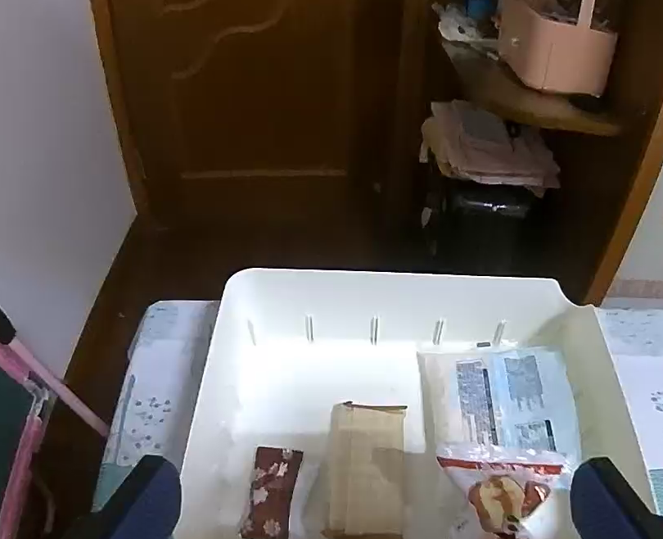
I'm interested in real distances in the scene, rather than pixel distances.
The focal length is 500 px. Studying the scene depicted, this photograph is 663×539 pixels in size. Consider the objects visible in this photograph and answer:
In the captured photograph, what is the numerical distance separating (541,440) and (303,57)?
1.217m

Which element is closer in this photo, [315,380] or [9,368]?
[315,380]

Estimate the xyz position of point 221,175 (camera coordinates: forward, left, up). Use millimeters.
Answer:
(1558, 349, 300)

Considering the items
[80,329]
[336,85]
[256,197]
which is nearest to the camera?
[80,329]

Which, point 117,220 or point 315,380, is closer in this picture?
point 315,380

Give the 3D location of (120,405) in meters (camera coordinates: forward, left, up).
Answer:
(0.422, 0.195, -0.119)

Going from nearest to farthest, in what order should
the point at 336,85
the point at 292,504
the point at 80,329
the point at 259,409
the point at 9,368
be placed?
the point at 292,504
the point at 259,409
the point at 9,368
the point at 80,329
the point at 336,85

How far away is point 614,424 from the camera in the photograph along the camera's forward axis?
320 millimetres

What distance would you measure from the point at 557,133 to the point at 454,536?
1038 millimetres

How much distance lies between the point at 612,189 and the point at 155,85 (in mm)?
1225

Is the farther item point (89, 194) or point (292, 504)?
point (89, 194)

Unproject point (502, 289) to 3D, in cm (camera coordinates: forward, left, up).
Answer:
(41.7, -14.7, -1.6)

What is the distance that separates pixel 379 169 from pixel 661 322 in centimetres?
115.0

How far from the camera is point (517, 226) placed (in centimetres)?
115.2

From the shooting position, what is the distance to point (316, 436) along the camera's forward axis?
398mm

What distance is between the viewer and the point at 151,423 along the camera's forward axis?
40.8cm

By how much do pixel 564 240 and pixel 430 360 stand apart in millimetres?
785

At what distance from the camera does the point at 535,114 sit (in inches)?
31.25

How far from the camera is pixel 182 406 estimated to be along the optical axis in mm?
423

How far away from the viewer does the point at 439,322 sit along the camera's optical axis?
17.52 inches

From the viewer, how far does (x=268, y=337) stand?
0.464m

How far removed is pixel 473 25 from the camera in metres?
1.070

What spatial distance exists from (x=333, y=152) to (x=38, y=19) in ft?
3.067
